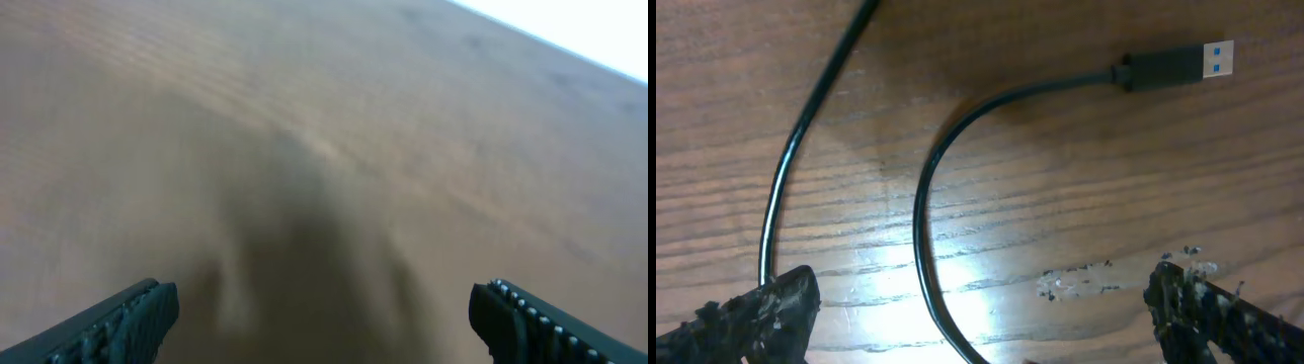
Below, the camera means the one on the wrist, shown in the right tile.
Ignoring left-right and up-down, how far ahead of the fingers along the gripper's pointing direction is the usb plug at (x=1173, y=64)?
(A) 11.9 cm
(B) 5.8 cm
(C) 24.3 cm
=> B
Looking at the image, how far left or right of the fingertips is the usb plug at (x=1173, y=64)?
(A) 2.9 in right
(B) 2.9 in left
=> A
